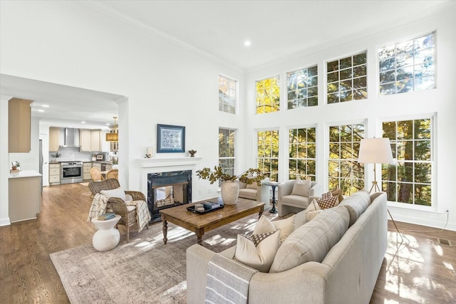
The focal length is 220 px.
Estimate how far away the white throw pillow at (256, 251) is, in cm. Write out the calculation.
Edges: (235, 247), (279, 247)
Real span ≈ 28.9 cm
Span in the image = 279 - 235 = 44 px
Distance = focal length * real span / span in the image = 220 * 28.9 / 44 = 144.5 cm
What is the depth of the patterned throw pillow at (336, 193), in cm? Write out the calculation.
Edges: (333, 188), (342, 200)
Real span ≈ 21.4 cm
Span in the image = sqrt((342 - 333)^2 + (200 - 188)^2) = 15 px
Distance = focal length * real span / span in the image = 220 * 21.4 / 15 = 313.9 cm
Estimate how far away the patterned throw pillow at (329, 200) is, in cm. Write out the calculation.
Edges: (317, 202), (339, 193)
Real span ≈ 31.8 cm
Span in the image = sqrt((339 - 317)^2 + (202 - 193)^2) = 24 px
Distance = focal length * real span / span in the image = 220 * 31.8 / 24 = 291.5 cm
